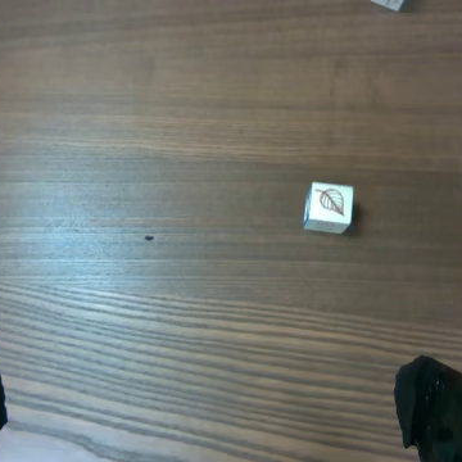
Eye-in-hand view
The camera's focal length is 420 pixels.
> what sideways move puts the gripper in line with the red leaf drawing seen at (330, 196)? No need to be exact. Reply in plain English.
9 cm right, more or less.
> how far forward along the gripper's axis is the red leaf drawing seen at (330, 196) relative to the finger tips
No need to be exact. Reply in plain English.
22 cm or so.
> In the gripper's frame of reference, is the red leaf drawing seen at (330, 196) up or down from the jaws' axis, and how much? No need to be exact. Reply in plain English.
You'd move 4 cm down.
